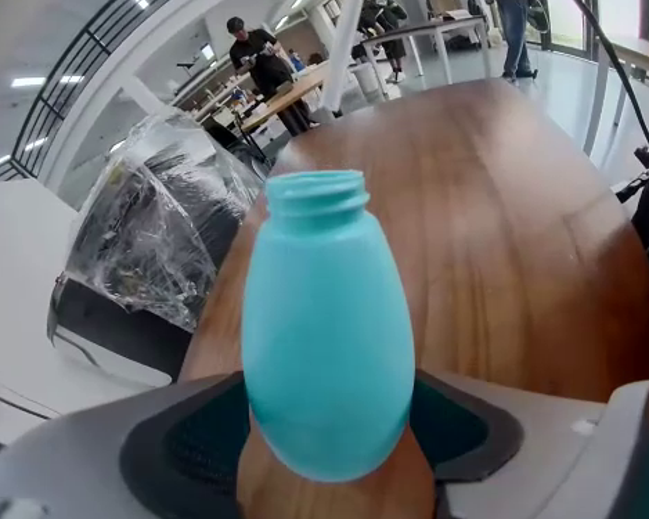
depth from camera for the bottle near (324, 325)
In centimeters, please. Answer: 5.5 cm
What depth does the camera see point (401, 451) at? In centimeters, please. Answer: 11.6 cm
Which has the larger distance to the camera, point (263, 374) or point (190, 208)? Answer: point (190, 208)
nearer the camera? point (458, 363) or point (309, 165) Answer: point (458, 363)
